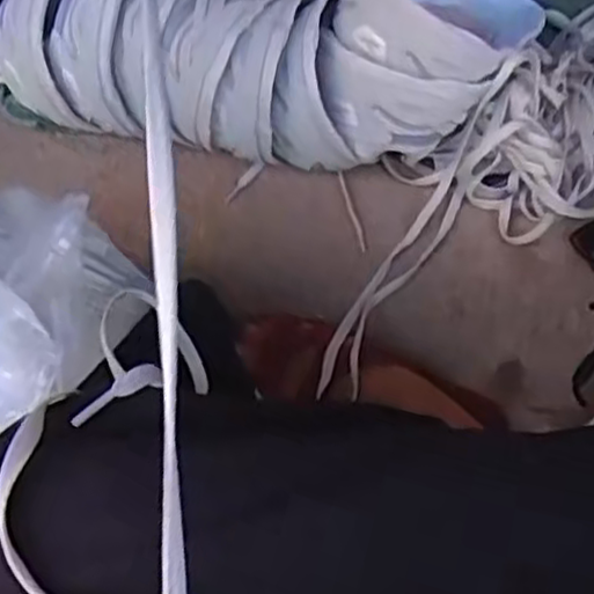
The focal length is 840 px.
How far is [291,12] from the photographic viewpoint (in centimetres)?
61.0

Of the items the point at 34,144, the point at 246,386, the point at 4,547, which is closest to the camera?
the point at 4,547

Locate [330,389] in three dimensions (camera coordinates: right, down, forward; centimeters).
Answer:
(2.3, 6.3, 56.7)

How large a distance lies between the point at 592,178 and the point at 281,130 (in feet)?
0.816

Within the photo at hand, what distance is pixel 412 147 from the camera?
621 mm

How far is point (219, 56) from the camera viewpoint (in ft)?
1.990

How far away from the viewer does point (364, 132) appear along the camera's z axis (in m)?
0.621

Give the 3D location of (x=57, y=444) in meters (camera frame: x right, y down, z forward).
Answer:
(-0.086, 0.053, 0.296)

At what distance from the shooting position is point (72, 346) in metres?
0.418

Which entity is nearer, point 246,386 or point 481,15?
point 246,386

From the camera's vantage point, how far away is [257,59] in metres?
0.611

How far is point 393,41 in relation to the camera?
0.591m

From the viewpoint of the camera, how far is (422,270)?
2.133ft

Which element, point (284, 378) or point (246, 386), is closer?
point (246, 386)

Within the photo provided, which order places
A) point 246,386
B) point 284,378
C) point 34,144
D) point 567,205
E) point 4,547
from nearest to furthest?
point 4,547 → point 246,386 → point 284,378 → point 567,205 → point 34,144

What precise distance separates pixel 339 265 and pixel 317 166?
0.270 ft

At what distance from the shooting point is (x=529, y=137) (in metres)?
0.631

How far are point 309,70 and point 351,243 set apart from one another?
0.137 metres

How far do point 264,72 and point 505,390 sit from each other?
0.979 ft

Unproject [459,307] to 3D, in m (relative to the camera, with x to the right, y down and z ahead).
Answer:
(0.124, 0.008, 0.646)

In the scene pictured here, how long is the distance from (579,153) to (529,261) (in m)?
0.098

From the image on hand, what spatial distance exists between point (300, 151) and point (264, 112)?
47 mm

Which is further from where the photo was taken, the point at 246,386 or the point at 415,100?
the point at 415,100
